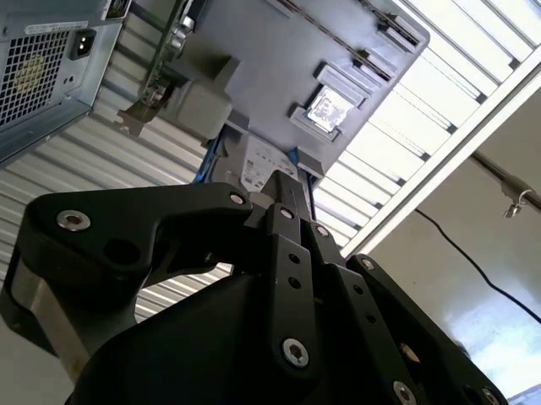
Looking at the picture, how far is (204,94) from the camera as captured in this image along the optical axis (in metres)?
0.20

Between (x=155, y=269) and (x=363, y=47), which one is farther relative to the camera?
(x=363, y=47)

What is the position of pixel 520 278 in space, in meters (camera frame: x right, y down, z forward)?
(1.204, 0.371, 1.589)

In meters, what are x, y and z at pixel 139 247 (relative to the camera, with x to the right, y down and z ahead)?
(-0.029, 0.010, 0.073)

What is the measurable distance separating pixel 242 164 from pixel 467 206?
53.41 inches

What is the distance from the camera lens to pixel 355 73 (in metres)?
0.32

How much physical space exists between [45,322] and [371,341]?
70 mm

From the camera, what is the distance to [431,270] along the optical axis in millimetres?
1563

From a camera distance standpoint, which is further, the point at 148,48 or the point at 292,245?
the point at 148,48

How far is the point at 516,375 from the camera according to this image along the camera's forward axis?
202.9 cm

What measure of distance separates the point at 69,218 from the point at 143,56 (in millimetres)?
306

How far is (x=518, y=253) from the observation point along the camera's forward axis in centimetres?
150.0

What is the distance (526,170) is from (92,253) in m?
1.54

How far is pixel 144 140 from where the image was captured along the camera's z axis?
0.37 metres

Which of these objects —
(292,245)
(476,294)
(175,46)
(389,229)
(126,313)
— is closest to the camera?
(126,313)

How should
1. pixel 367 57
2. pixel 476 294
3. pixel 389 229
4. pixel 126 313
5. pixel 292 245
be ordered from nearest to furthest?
pixel 126 313, pixel 292 245, pixel 367 57, pixel 389 229, pixel 476 294

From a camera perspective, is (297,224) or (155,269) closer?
(155,269)

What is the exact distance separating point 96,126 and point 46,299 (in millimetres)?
344

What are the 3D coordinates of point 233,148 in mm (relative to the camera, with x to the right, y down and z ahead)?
(-33, -48, 303)

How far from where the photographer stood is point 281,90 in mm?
335

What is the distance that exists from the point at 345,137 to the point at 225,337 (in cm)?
32.0

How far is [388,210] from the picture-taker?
41.9 centimetres

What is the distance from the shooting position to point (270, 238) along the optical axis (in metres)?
0.10
